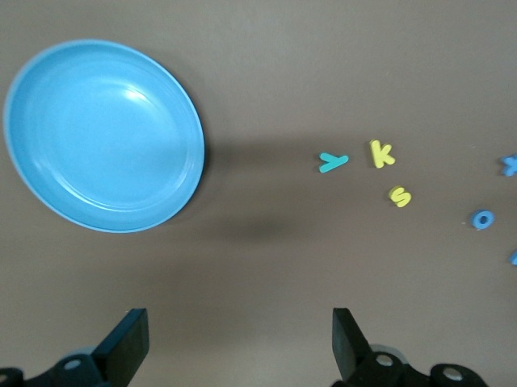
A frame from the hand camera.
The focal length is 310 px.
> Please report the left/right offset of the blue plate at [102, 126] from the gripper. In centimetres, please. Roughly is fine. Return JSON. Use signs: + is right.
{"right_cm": -16}
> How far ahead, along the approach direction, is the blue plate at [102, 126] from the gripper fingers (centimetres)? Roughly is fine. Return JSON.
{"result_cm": 18}
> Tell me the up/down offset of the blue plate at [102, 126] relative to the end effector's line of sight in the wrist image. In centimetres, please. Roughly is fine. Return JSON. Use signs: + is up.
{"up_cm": 12}
